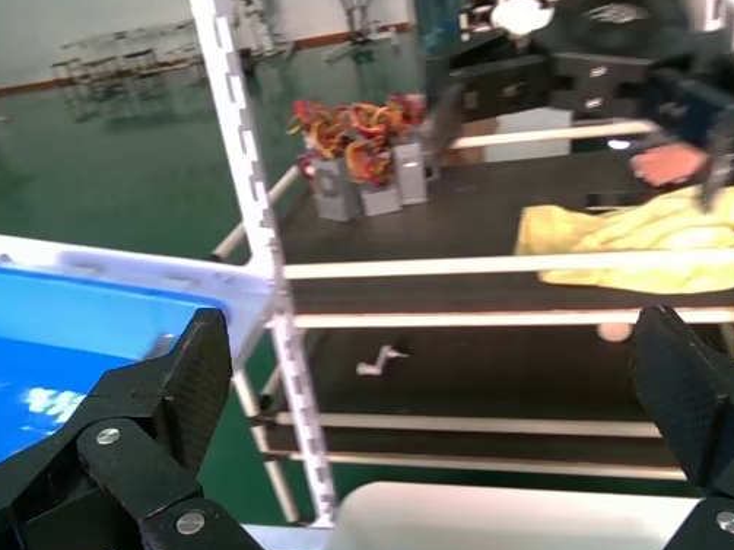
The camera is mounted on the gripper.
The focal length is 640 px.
<question>Find the distance between the surface at column 342, row 196 and the surface at column 202, row 403.
(A) 144.9 centimeters
(B) 296.8 centimeters</question>
<answer>A</answer>
<question>Looking at this photo, is the surface at column 279, row 340 or the surface at column 689, row 412 farther from where the picture was taken?
(A) the surface at column 279, row 340
(B) the surface at column 689, row 412</question>
<answer>A</answer>
<question>Work out how far the surface at column 202, row 403 is from the camera's viewpoint.
(A) 13.7 centimeters
(B) 3.2 centimeters
(C) 6.6 centimeters</question>
<answer>A</answer>
